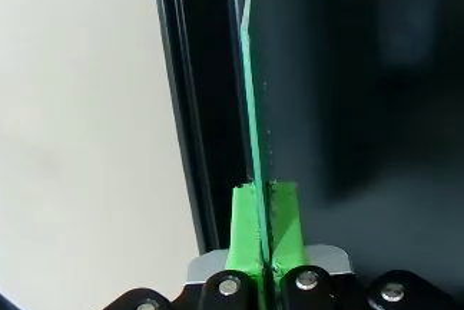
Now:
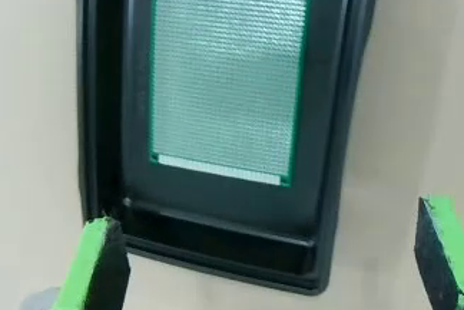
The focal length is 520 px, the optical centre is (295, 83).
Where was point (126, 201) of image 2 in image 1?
hidden
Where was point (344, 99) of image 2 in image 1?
out of view
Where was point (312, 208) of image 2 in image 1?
out of view
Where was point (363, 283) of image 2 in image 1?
out of view
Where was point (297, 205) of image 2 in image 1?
out of view
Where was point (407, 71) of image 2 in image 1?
out of view
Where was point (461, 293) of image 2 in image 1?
on the gripper
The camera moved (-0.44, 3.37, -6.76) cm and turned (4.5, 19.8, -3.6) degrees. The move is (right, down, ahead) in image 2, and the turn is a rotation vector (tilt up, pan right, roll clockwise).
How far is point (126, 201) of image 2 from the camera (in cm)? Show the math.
In image 1: hidden, so can't triangulate
Depth by eye: about 28.7 cm
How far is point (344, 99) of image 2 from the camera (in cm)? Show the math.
In image 1: out of view, so can't triangulate
Depth by eye: about 22.2 cm
